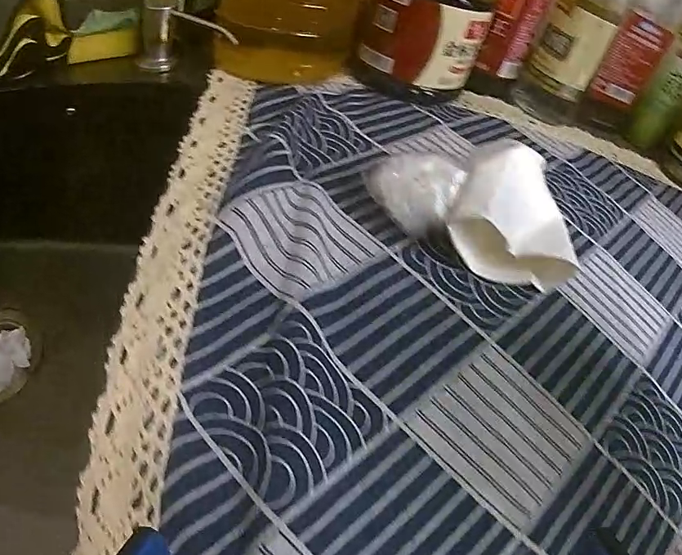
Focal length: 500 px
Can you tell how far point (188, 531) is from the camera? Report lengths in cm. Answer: Estimated at 16.3 centimeters.
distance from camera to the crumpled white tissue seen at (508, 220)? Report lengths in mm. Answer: About 259 millimeters.
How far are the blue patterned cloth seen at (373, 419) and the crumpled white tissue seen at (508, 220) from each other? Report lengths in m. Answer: Approximately 0.129 meters.
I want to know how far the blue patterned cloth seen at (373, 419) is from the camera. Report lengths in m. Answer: I'd say 0.214 meters.
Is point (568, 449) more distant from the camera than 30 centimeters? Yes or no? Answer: no
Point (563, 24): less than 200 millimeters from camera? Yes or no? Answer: no
